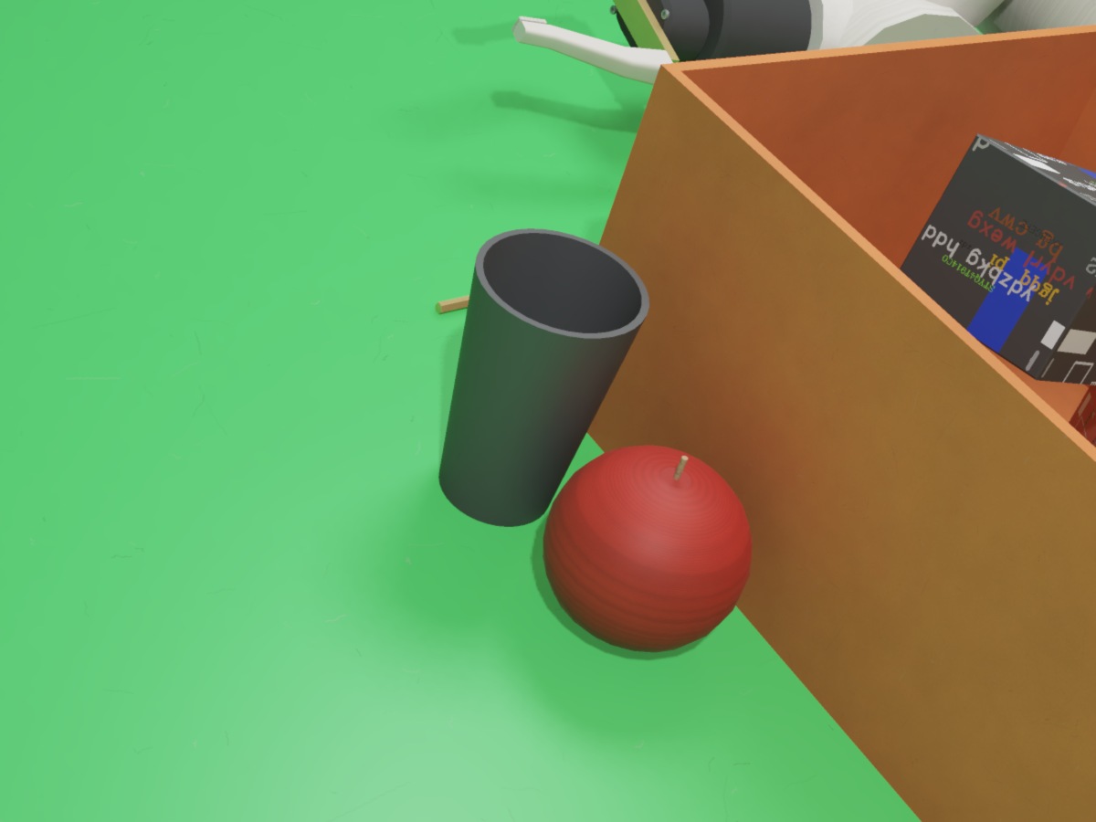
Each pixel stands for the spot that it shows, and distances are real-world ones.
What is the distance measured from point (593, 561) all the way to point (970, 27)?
0.49 metres

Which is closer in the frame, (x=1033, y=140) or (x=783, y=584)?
(x=783, y=584)

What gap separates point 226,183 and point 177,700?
329 mm

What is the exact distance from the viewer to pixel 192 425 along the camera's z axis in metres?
0.72

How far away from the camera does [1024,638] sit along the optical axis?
1.978 ft

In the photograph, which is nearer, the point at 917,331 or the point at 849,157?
the point at 917,331

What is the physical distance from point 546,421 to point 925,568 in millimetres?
154

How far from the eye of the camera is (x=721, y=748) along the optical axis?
2.169ft

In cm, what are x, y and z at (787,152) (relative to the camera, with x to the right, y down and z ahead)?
(10.6, -11.4, 77.6)

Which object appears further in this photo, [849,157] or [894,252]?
[894,252]

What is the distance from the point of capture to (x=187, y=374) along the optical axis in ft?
2.44

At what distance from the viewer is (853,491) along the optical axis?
2.154ft

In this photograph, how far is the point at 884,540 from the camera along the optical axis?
2.126ft

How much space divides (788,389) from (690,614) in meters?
0.10

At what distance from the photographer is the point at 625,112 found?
1.02 m

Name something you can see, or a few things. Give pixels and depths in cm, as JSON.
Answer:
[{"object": "cup", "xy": [533, 368], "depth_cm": 66.2}]

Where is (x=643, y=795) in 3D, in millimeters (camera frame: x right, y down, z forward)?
(34, 138, 633)

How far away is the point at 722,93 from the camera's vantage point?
724 millimetres
